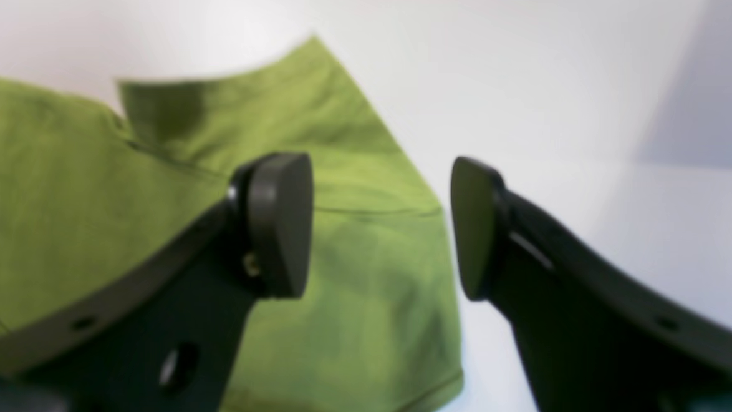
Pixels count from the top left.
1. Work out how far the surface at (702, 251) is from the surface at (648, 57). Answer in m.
about 0.116 m
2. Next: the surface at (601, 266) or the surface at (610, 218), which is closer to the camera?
the surface at (601, 266)
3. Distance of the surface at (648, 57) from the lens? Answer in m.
about 0.192 m
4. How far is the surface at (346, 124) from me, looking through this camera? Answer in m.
about 0.202 m
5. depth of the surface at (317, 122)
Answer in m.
about 0.203 m
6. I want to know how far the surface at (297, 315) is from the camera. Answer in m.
about 0.201 m
